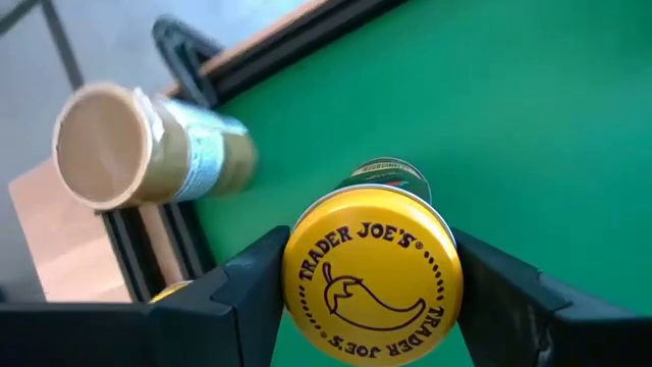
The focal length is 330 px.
Operator: Determine how far the end effector tips are from the tan-lidded jar near 102,143. In millimetres, please.
Robot: 131 mm
Operator: How far is the yellow-lidded spice jar near 372,280 from where the fingertips are in millimetres?
Robot: 29 mm
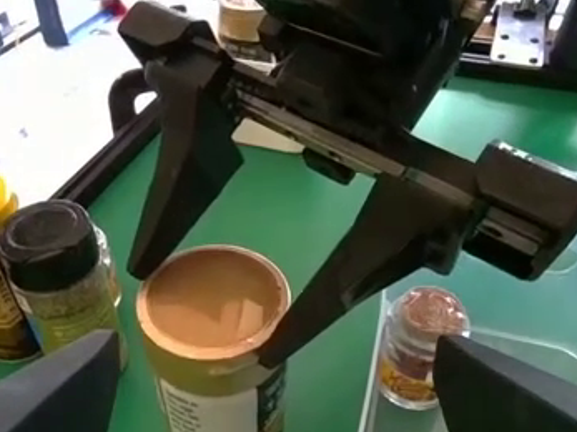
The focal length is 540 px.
Operator: Determine how far the end effector tips are from the tan lid. In millimetres, please.
Robot: 99 mm
Operator: How far is the pinkish-lidded jar near 423,341 from where the fingertips are in millimetres?
Robot: 170 mm
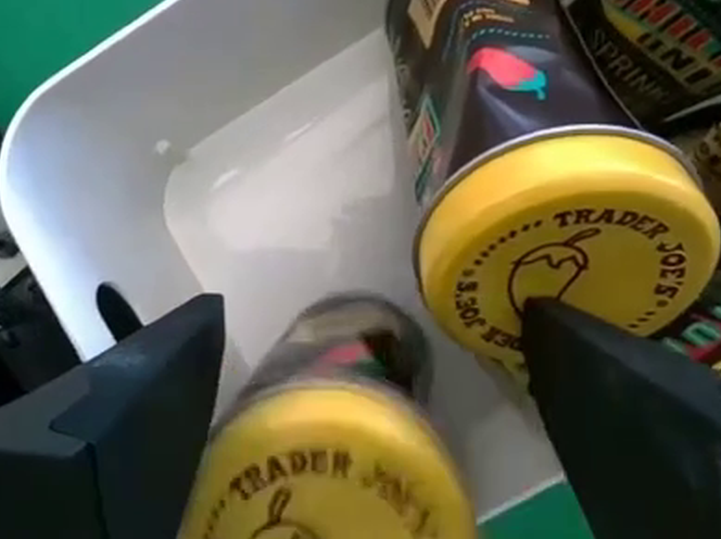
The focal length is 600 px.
Operator: Determine how far the end effector tips are from the yellow-lidded jar near 325,436. In millimetres, please.
Robot: 29 mm
